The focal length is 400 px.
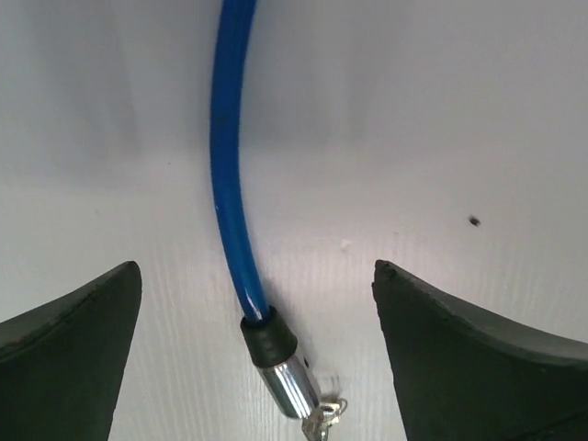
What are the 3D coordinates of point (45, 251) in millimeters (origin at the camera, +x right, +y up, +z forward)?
(-116, -14, 174)

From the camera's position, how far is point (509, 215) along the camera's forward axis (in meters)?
0.195

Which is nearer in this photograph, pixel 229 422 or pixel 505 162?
pixel 505 162

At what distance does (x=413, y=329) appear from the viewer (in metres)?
0.110

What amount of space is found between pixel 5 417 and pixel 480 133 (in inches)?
7.34

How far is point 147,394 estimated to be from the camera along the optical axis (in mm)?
216

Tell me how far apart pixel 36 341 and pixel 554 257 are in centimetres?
22.6

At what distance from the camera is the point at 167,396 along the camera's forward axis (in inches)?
8.60

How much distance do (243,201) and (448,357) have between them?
0.110m

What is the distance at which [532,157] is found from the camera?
184mm

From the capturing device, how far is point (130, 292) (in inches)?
5.09

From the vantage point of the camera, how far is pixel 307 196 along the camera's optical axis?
7.02 inches

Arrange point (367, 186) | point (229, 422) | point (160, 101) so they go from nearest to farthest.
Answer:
point (160, 101), point (367, 186), point (229, 422)

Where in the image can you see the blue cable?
(223, 148)

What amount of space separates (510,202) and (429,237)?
0.040 metres

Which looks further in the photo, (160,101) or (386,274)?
(160,101)

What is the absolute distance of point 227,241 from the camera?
0.570 ft

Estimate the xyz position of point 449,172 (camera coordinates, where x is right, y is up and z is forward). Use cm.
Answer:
(6.9, 2.2, 18.2)
